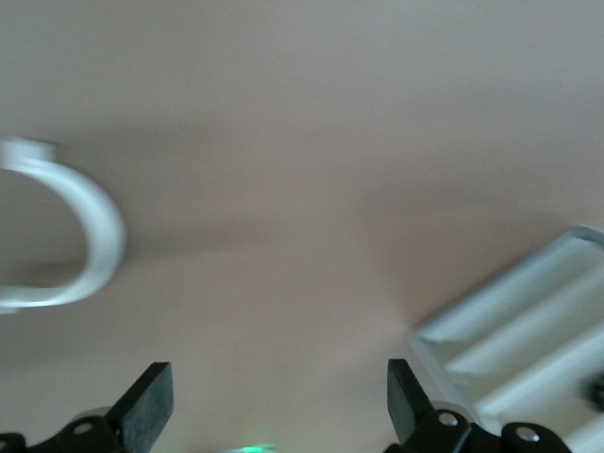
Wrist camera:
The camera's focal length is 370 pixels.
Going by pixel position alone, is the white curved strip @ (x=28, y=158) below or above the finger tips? Above.
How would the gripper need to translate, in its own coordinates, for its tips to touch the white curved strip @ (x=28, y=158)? 10.0 inches to the left, 4.5 inches up and 7.6 inches forward.
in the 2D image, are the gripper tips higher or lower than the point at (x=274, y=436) Higher.
